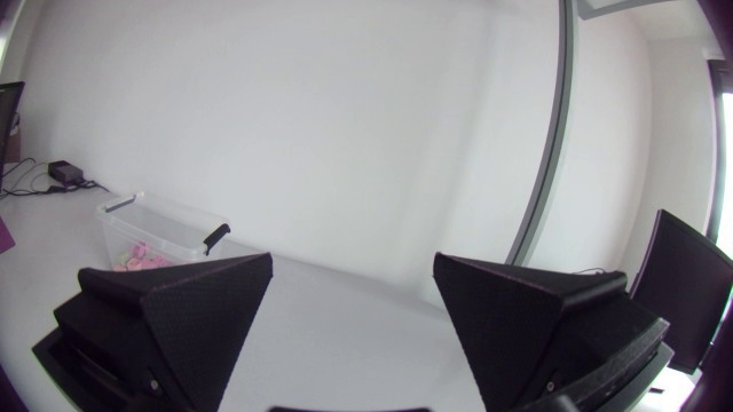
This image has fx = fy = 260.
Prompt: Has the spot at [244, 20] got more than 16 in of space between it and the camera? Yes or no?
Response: Yes.

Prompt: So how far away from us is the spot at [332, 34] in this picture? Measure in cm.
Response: 68.5 cm.

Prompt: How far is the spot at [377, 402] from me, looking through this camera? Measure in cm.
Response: 35.3 cm.

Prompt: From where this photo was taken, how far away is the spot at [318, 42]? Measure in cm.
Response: 68.8 cm.

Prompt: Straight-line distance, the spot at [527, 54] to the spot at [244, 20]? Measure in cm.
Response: 100.5 cm.

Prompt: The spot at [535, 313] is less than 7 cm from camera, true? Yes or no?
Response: Yes.

